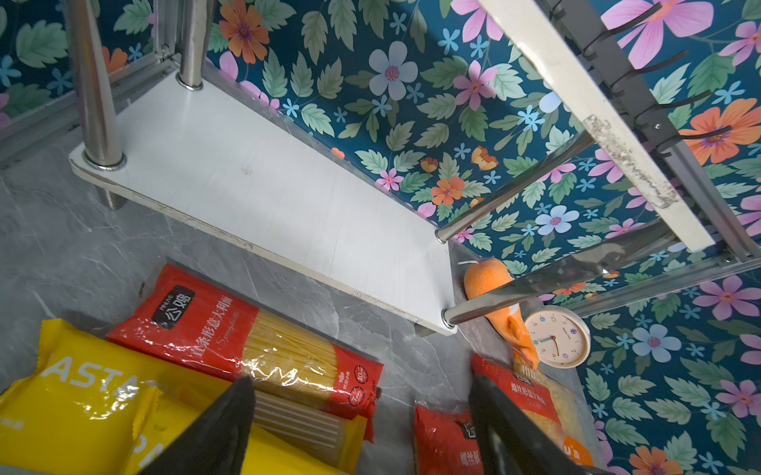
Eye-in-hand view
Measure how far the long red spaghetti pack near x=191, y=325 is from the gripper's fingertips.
9.3 in
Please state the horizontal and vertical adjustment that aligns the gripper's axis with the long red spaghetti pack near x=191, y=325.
left 6.5 in, down 3.8 in
